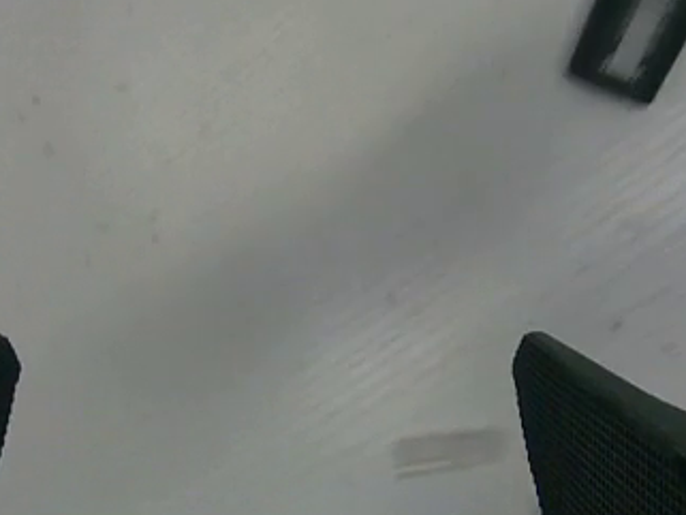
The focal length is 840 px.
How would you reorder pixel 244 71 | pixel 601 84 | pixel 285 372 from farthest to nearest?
pixel 285 372
pixel 244 71
pixel 601 84

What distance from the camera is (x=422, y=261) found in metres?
0.256

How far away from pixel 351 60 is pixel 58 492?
19.3 centimetres

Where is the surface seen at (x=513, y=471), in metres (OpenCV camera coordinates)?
(0.054, 0.068, 0.271)

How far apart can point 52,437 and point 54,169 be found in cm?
10.0

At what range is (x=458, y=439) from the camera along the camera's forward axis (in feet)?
0.889

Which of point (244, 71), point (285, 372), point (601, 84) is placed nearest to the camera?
point (601, 84)

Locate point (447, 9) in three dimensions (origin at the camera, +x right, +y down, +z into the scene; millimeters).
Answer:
(29, -69, 233)

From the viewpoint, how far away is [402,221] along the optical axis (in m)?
0.253

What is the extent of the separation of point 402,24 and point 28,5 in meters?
0.117

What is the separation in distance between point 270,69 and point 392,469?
0.135 meters

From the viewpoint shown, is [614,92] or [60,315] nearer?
[614,92]

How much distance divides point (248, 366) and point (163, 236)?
0.052m

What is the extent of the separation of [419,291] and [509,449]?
5.9 centimetres

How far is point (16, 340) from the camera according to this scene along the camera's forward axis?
0.955ft

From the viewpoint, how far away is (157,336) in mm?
280

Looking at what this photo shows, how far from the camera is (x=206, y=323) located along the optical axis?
10.84 inches

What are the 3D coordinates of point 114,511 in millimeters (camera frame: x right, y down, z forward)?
(-85, 94, 305)

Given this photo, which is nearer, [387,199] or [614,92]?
[614,92]

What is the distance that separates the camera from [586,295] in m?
0.250

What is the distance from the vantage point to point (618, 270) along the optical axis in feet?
0.806

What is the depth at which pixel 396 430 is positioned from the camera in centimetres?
27.4

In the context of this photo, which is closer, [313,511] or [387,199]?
[387,199]
